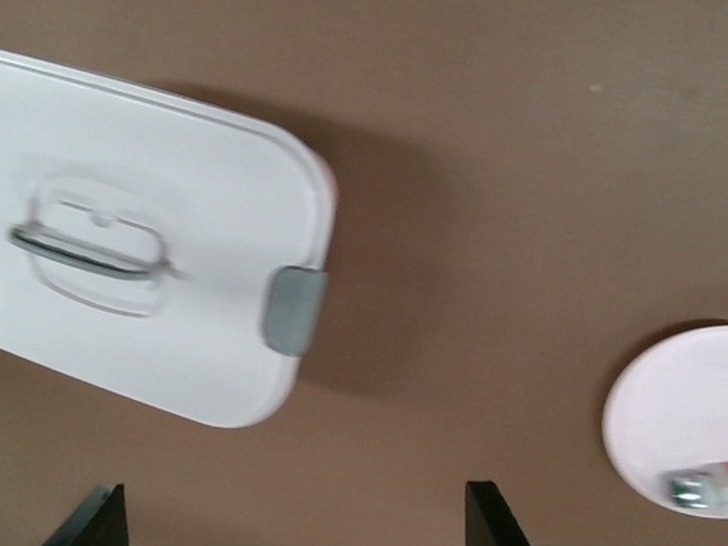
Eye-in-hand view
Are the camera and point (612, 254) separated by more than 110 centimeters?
no
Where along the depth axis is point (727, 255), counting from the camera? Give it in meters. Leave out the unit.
0.490
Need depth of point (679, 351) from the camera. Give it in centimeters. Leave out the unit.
51.1
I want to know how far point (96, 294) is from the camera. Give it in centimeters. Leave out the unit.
43.4
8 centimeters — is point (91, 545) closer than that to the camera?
no
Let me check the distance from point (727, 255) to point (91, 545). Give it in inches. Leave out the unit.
20.5
